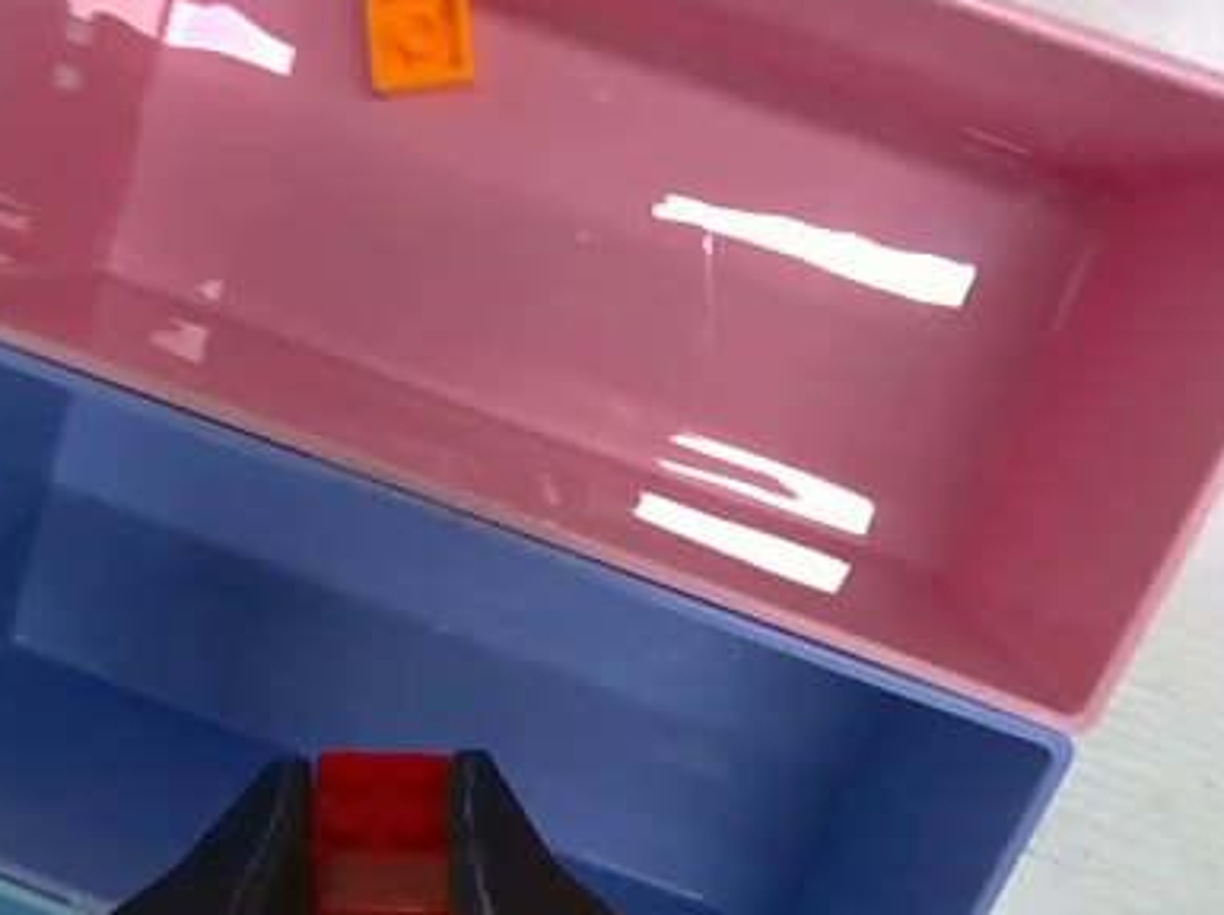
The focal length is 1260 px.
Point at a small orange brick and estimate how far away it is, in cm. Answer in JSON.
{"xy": [418, 14], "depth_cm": 19.7}
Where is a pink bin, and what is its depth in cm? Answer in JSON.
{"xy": [844, 293], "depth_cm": 20.9}
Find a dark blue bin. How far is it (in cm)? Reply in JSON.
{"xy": [74, 602], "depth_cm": 24.2}
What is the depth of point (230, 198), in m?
0.218
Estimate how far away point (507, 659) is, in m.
0.233
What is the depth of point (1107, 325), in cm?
18.6
